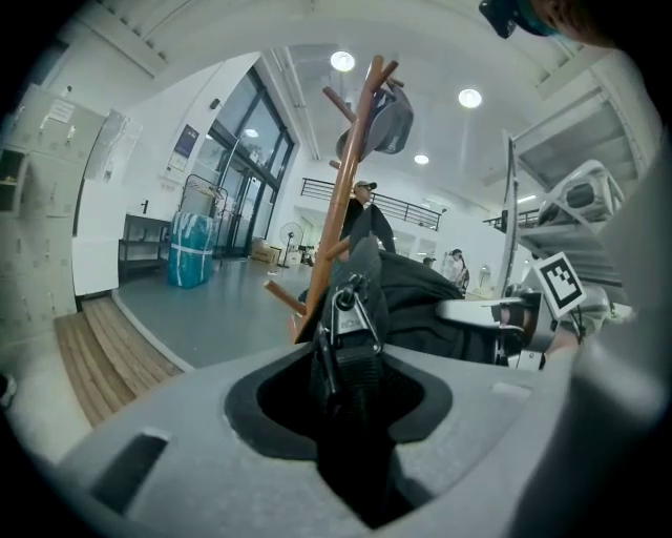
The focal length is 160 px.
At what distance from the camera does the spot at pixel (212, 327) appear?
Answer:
~1.14m
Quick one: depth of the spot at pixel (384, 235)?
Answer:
~0.19m
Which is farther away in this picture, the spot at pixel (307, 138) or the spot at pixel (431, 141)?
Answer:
the spot at pixel (307, 138)
